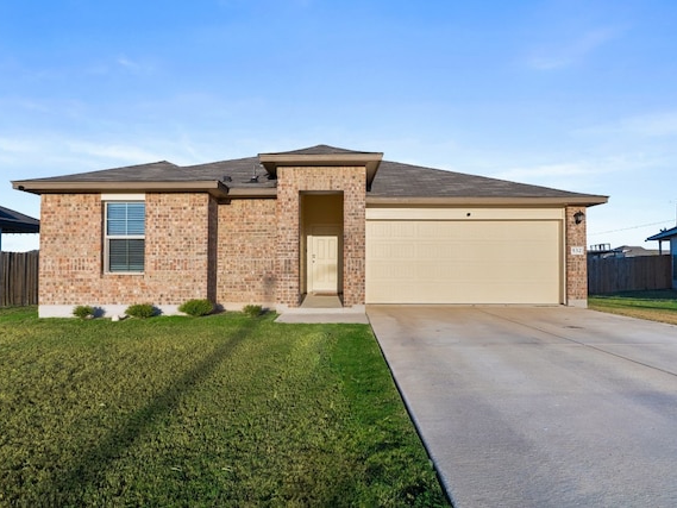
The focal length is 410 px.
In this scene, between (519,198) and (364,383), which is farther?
(519,198)

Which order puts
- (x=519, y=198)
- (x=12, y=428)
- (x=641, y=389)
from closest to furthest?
(x=12, y=428), (x=641, y=389), (x=519, y=198)

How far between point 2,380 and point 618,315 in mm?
11745

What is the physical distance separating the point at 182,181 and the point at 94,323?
360 cm

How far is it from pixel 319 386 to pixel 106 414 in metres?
1.96

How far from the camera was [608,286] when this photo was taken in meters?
19.9

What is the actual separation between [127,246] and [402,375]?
25.6ft

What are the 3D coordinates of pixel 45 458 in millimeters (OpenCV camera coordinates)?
(-1972, 1378, 2739)

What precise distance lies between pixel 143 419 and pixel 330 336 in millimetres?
3877

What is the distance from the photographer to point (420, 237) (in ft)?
38.7

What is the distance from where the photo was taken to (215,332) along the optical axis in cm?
749

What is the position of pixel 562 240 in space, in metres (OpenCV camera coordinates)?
(6.25, -0.36, 11.79)

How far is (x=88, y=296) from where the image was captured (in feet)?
31.4

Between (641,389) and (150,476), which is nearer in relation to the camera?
(150,476)

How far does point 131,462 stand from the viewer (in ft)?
8.88

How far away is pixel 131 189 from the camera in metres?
9.53

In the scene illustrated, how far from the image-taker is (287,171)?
9.77 m

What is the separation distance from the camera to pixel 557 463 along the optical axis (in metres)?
2.70

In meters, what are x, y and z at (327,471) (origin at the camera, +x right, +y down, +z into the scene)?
(-0.07, 1.35, 2.57)

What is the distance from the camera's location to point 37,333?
739 cm

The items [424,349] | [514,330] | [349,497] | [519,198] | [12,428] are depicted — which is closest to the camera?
[349,497]

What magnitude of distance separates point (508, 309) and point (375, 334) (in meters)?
5.39
